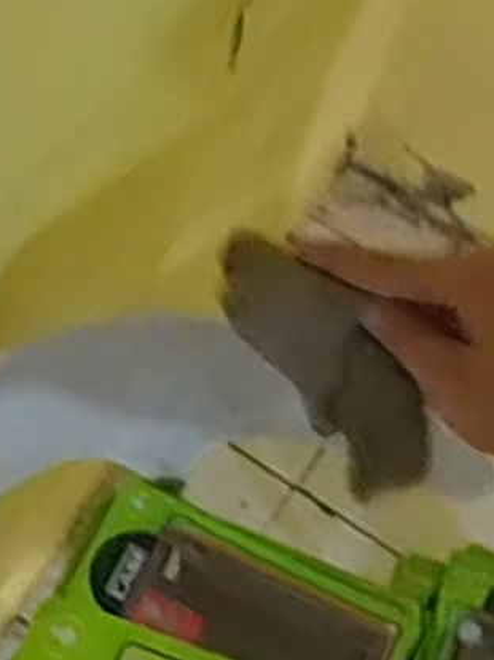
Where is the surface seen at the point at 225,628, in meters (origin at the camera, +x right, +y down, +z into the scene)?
(-0.013, 0.187, 0.717)

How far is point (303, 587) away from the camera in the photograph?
2.415 ft

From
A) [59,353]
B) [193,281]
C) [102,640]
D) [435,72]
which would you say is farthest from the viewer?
[435,72]

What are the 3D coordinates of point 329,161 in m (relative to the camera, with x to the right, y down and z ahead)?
(0.096, -0.197, 1.423)

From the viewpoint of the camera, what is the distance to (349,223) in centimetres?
143.8

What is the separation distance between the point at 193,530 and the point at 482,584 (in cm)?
18.9

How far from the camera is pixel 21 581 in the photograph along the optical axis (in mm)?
1234

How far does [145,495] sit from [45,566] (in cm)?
55.9

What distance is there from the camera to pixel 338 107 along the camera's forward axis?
1.352 m

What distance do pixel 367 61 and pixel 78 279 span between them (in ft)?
1.520

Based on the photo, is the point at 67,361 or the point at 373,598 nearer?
the point at 67,361

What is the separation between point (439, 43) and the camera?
1111 millimetres

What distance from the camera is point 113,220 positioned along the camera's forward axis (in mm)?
842

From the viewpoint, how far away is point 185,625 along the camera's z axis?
71.1cm

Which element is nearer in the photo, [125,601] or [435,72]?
[125,601]

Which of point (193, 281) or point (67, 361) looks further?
point (193, 281)

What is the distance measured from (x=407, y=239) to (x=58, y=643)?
3.532ft

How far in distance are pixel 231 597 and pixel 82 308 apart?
236 mm

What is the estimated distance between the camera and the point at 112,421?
26.48 inches

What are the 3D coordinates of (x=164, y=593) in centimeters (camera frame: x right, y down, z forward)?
(-5.1, 16.5, 71.4)

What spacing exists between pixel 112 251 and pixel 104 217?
24mm

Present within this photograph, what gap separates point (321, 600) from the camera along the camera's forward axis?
0.735 meters

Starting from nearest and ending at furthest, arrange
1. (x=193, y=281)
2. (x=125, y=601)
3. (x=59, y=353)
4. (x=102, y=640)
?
(x=102, y=640)
(x=59, y=353)
(x=125, y=601)
(x=193, y=281)
